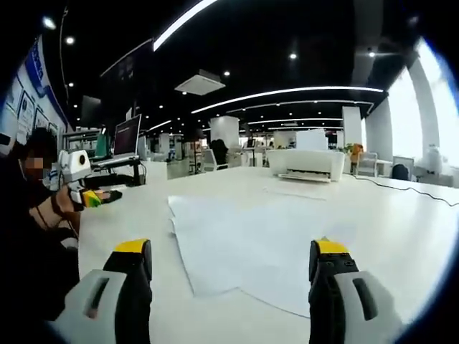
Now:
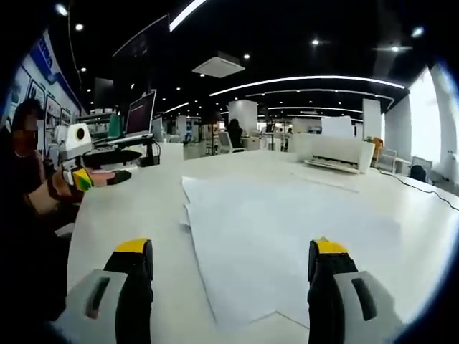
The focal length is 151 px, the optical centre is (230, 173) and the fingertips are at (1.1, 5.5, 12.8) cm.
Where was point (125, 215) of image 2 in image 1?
[121, 228]
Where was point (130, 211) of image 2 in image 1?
[125, 225]
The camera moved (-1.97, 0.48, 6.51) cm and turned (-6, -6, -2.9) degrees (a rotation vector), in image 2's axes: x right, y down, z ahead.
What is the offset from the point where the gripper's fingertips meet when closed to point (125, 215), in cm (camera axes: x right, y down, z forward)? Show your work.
Match in image 1: (121, 228)
Lens distortion: too large to triangulate
Estimated depth ≈ 21.7 cm
Right of the camera ≈ -18.9 cm
Down from the camera ≈ 7.5 cm
Offset = (right, down, depth) − fingertips = (-18.9, 7.5, 21.7) − (1.1, 5.5, 12.8) = (-20.0, 2.0, 8.9) cm
Would the fingertips close on that exact spot? no
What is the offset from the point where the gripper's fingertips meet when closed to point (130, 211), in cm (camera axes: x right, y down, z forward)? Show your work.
Match in image 1: (125, 225)
Lens distortion: too large to triangulate
Estimated depth ≈ 23.2 cm
Right of the camera ≈ -18.7 cm
Down from the camera ≈ 7.1 cm
Offset = (right, down, depth) − fingertips = (-18.7, 7.1, 23.2) − (1.1, 5.5, 12.8) = (-19.8, 1.6, 10.4) cm
Would the fingertips close on that exact spot? no
